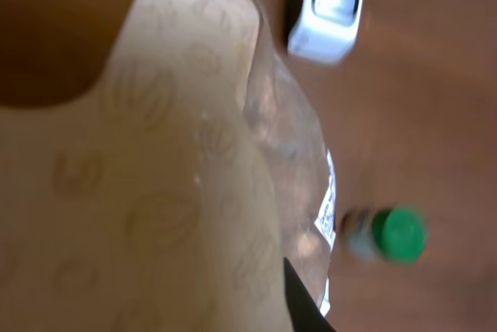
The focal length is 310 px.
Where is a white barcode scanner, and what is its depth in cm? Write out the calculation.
Location: (325, 29)
Edges: (293, 24), (357, 26)
Size in pixels = √((357 - 293)² + (26 - 24)²) = 64 px
True size ≈ 8.6 cm
Depth = focal length · true size / size in pixels = 310 · 8.6 / 64 = 41.7 cm
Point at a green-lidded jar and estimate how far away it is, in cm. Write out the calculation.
Location: (384, 232)
Edges: (343, 234), (426, 234)
Size in pixels = 426 - 343 = 83 px
True size ≈ 10.3 cm
Depth = focal length · true size / size in pixels = 310 · 10.3 / 83 = 38.5 cm
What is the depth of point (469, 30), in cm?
58.5
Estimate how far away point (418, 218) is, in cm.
36.5
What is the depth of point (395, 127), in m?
0.480
